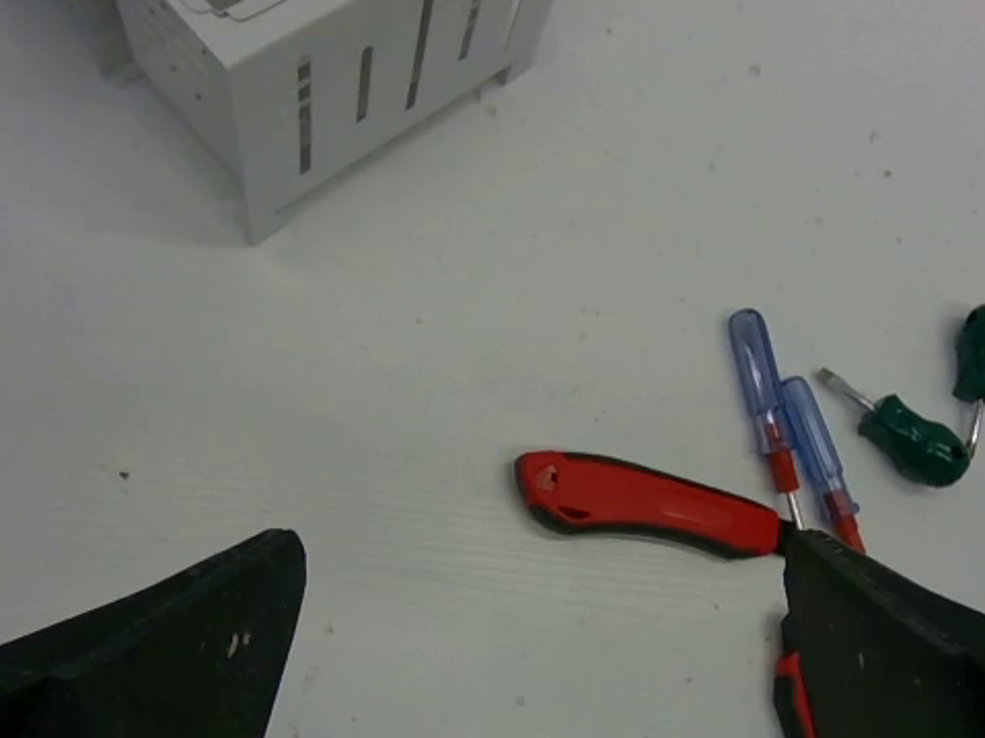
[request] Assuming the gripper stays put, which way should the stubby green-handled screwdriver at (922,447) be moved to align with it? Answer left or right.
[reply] Left
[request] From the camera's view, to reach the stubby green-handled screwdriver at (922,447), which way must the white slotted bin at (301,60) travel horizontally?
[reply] Right
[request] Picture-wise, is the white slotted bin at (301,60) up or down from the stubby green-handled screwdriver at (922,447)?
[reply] Up
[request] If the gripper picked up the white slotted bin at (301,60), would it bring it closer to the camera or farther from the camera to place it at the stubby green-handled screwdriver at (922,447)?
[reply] Farther
